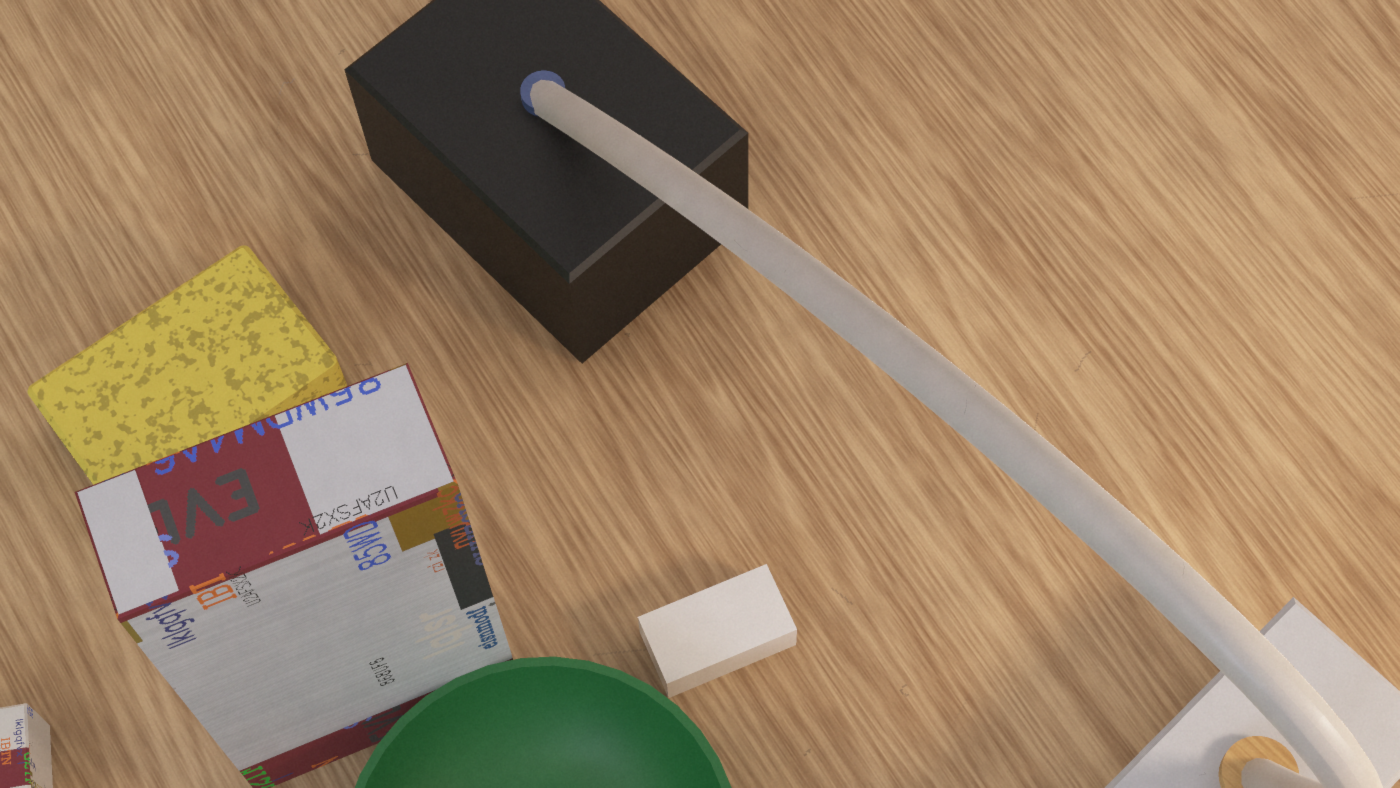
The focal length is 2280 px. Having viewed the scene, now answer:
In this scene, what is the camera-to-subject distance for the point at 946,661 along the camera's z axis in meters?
0.752

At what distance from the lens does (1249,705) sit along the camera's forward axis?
69.2 cm

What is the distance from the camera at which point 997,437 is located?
0.556m

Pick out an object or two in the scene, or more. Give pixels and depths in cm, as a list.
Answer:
- box (301, 575): 59.8 cm
- block (717, 630): 74.0 cm

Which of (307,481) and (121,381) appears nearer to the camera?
(307,481)

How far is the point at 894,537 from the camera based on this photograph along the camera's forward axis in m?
0.770

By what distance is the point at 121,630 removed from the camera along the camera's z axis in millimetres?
762

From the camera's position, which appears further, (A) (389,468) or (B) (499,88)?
(B) (499,88)

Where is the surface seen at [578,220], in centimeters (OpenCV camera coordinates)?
(-4.0, -5.7, 74.6)

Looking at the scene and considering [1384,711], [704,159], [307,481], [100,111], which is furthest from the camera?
[100,111]

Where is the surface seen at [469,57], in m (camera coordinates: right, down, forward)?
(-0.078, -0.114, 0.773)

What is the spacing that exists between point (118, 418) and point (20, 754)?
0.378 feet

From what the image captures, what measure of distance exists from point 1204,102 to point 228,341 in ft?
1.189

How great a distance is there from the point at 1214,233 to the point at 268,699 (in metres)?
0.374

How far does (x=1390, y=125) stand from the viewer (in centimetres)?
83.1

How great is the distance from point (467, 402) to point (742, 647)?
0.135m

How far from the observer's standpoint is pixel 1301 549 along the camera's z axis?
0.765 m

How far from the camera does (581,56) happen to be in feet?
2.532
